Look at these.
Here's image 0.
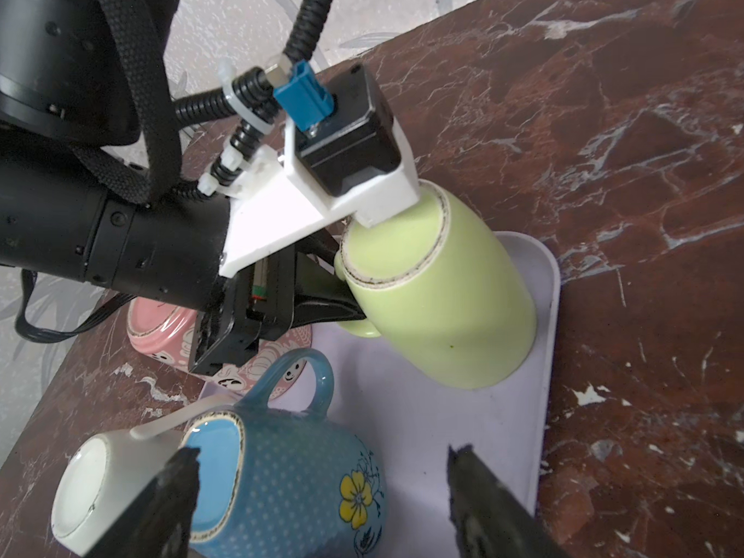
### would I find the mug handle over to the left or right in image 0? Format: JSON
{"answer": "left"}

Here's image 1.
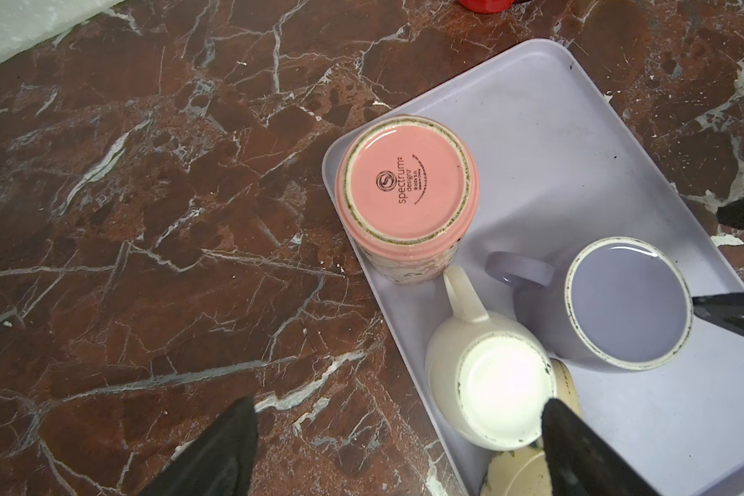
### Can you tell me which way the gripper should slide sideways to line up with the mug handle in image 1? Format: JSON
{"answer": "right"}

